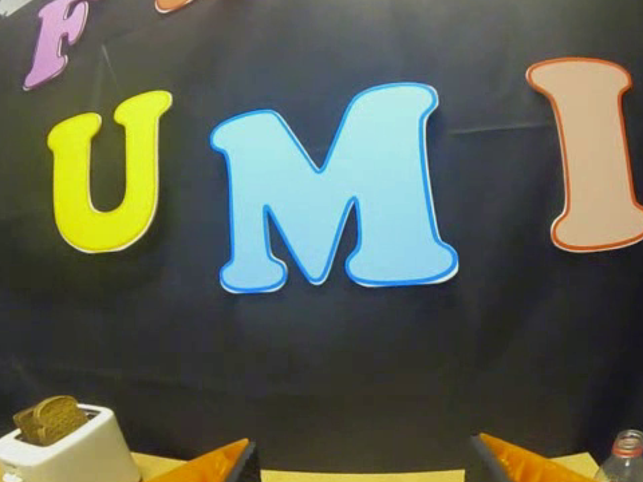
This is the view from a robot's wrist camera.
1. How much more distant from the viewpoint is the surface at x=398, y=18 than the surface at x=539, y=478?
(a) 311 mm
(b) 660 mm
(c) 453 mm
c
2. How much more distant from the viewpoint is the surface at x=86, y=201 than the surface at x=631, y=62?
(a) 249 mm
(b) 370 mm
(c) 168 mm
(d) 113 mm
a
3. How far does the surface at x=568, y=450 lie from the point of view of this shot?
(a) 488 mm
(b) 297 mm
a
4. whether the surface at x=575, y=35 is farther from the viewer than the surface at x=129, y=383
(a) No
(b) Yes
a
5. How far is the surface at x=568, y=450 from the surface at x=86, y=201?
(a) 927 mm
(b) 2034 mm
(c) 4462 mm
a
